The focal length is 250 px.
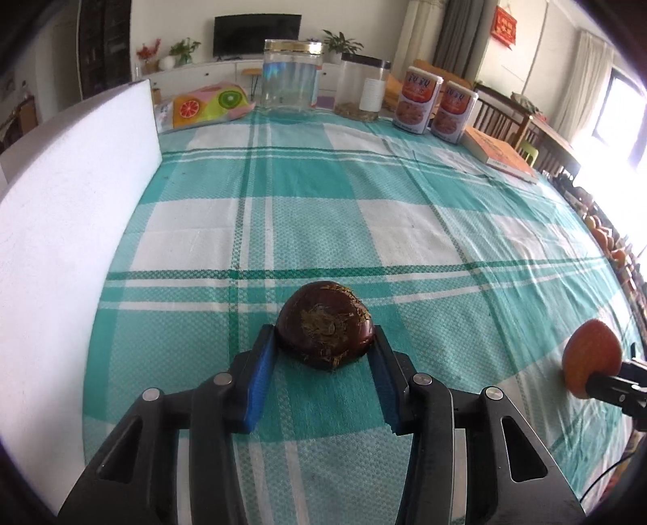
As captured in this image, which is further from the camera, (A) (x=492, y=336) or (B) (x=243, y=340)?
(A) (x=492, y=336)

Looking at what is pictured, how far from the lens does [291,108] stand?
1.064ft

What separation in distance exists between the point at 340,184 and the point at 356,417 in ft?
0.63

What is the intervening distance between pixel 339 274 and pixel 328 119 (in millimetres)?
292

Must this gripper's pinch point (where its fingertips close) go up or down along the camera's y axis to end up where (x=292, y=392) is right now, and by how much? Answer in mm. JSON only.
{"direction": "down", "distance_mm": 26}

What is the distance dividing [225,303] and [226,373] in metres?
0.06

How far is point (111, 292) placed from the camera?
121mm

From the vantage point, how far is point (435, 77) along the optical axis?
287mm

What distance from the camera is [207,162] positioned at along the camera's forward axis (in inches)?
8.71

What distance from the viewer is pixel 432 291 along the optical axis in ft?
0.53

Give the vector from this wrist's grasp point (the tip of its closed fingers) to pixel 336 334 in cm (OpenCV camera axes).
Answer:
(0.7, -0.6, -2.8)

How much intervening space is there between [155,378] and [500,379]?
20.7 centimetres

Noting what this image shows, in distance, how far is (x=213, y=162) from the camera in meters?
0.22

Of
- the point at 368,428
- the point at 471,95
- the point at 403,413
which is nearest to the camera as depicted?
the point at 403,413

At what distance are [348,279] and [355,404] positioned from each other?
0.08 metres

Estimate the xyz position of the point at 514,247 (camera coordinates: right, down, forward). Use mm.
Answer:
(215, -22, 216)

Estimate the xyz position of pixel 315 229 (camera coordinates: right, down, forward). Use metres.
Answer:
(-0.004, -0.028, 0.181)

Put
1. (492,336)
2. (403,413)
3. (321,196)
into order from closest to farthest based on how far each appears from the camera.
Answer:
(403,413) < (492,336) < (321,196)

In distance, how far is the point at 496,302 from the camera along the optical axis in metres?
0.16

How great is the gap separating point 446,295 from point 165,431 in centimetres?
17.6

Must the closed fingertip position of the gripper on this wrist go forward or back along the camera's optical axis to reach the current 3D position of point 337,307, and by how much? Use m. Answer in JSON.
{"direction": "back", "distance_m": 0.023}

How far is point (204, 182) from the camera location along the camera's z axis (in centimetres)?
20.0

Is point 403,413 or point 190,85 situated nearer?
point 403,413

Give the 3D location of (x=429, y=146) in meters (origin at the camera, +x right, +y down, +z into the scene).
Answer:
(0.178, -0.198, 0.345)

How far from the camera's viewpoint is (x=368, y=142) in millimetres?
300

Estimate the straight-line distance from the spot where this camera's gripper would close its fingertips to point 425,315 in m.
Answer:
0.07
